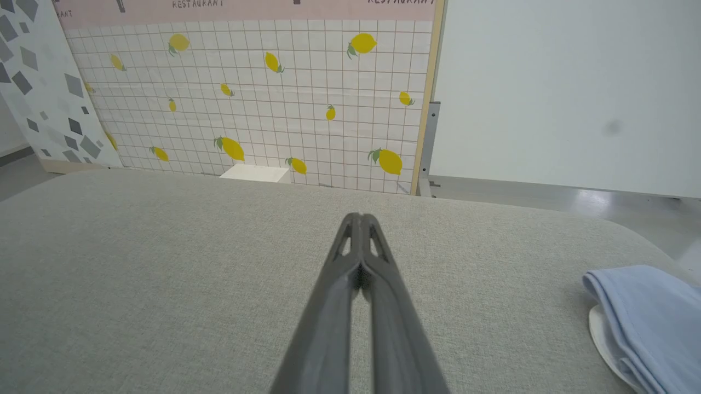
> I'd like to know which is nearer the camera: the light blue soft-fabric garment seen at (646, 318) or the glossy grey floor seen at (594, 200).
light blue soft-fabric garment
